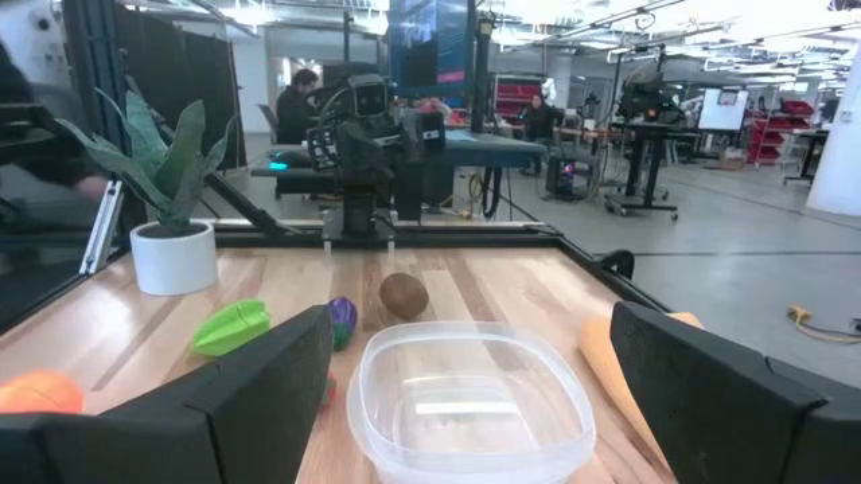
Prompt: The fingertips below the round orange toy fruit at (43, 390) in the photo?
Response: No.

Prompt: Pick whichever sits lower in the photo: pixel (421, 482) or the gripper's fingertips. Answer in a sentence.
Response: Pixel (421, 482) is lower in the photo.

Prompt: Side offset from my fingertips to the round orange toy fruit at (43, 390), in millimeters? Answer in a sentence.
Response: The left-right offset of the round orange toy fruit at (43, 390) with respect to the end effector is 281 mm left.

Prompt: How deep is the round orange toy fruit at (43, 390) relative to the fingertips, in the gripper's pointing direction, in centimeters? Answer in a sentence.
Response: To be level with the round orange toy fruit at (43, 390), the gripper must still advance 15 cm.

